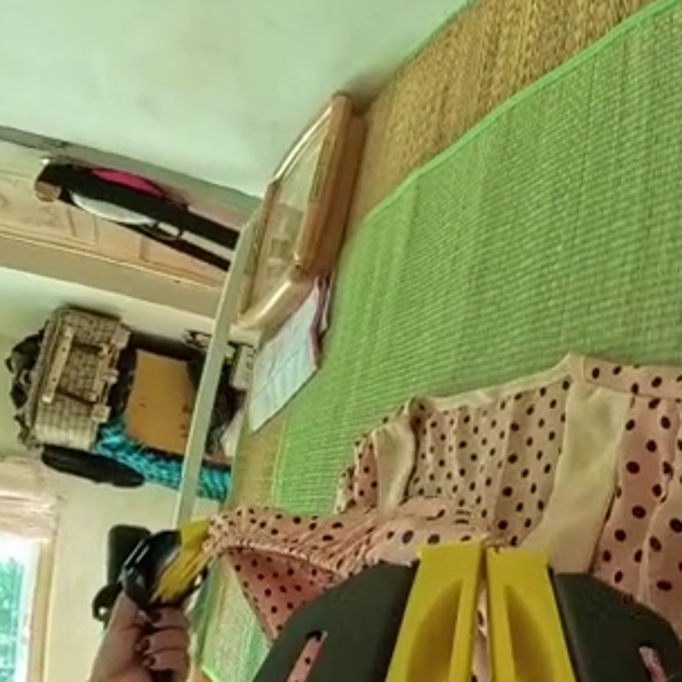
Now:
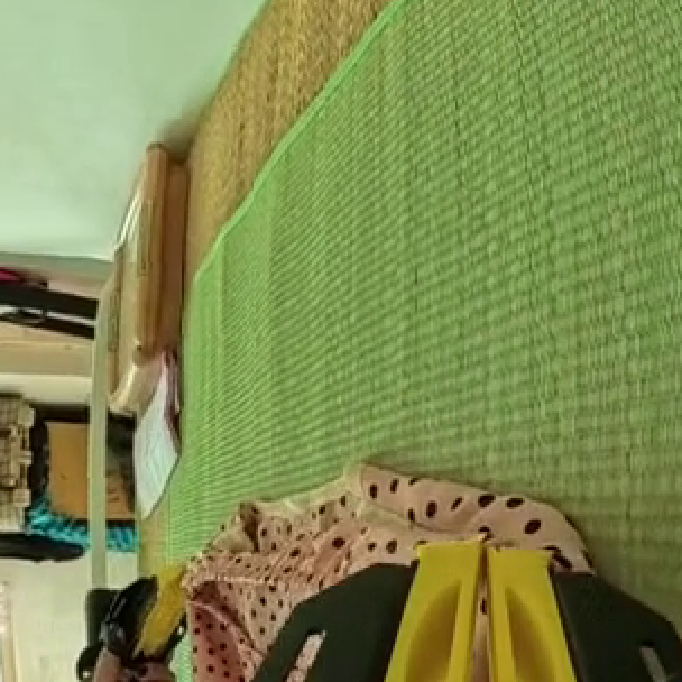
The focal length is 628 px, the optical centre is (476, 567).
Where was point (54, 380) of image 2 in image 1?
[157, 309]
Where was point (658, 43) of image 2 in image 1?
out of view
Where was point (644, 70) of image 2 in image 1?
out of view
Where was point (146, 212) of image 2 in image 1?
[326, 150]
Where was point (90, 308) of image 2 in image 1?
[229, 237]
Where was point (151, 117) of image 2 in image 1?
[346, 65]
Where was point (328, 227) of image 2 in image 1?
[556, 174]
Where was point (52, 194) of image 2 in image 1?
[225, 118]
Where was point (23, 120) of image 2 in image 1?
[226, 41]
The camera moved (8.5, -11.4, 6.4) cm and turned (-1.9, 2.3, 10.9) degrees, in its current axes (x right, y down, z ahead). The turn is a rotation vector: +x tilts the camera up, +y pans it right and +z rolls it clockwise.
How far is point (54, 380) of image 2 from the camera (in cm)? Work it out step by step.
In image 1: (157, 309)
Lens distortion: too large to triangulate
Depth by eye: about 198.3 cm
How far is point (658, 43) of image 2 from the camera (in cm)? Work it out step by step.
In image 1: out of view, so can't triangulate
Depth by eye: about 17.1 cm
